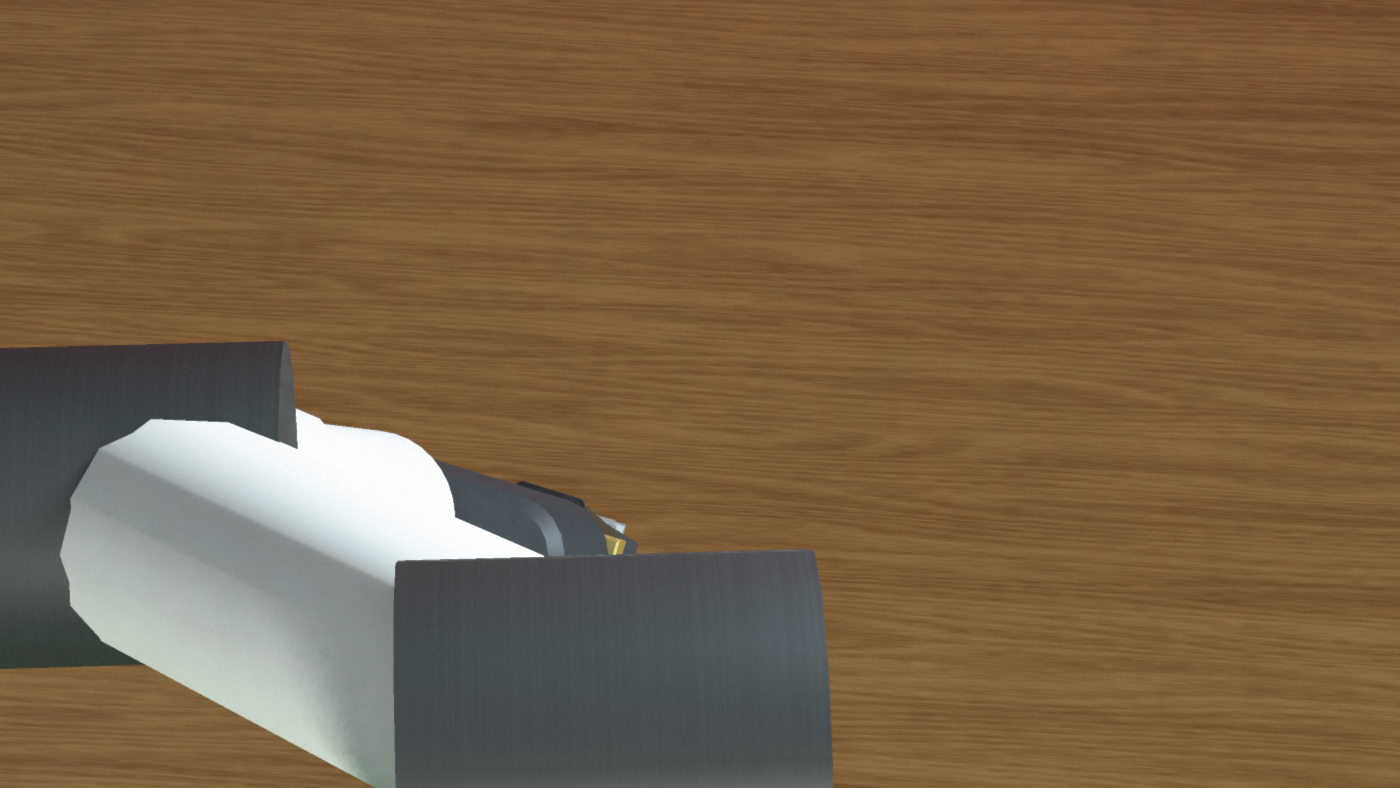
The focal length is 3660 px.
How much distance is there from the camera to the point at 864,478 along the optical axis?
7.300 ft

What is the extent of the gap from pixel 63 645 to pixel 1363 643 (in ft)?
5.033

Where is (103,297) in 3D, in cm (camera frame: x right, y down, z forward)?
(-37.6, -6.1, 230.5)

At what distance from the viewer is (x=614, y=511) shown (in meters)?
2.205

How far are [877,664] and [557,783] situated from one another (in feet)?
5.118

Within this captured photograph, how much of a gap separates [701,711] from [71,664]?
0.599 feet

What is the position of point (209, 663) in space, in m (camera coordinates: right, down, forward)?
(-0.089, 0.049, 0.666)

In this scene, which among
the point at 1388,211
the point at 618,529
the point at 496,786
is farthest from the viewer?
the point at 1388,211

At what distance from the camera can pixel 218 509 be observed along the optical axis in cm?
67.0

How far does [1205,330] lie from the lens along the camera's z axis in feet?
7.569

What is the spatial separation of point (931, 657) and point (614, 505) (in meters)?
0.217

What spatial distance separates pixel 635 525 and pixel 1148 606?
31.0 cm

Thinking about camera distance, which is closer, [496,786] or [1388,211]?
[496,786]

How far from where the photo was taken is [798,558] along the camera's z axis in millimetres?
609

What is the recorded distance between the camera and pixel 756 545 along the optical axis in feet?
7.187

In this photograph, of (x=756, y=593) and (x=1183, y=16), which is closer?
(x=756, y=593)

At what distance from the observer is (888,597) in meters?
2.168

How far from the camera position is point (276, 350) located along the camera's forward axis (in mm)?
720

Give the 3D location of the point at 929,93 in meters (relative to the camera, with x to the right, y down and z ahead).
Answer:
(0.153, -0.200, 2.436)

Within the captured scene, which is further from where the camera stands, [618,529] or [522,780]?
[618,529]

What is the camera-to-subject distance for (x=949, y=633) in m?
2.152

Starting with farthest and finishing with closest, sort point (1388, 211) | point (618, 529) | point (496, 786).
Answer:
point (1388, 211) > point (618, 529) > point (496, 786)

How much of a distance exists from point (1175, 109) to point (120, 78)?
70.1 centimetres
